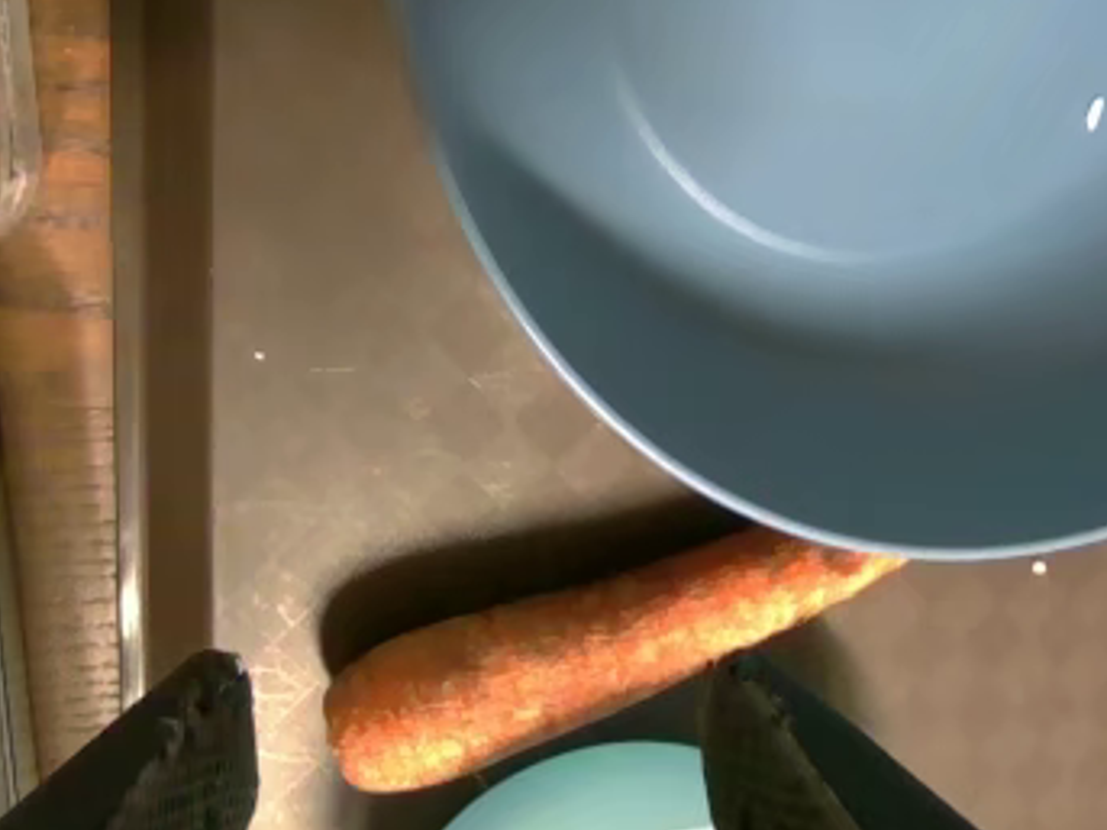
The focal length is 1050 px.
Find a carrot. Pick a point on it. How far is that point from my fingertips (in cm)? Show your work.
Where the fingertips would meet: at (458, 706), depth ≈ 9.5 cm
Carrot: at (501, 676), depth ≈ 18.4 cm
Forward = object depth − fingertip depth = 18.4 − 9.5 = 8.9 cm
Right of the fingertips ≈ 0.7 cm
Down from the fingertips ≈ 2.6 cm
Total distance = √(forward² + right² + down²) = √(8.9² + 0.7² + 2.6²) = 9.3 cm
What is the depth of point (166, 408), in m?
0.190
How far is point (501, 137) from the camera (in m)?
0.180
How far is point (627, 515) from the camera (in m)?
0.211
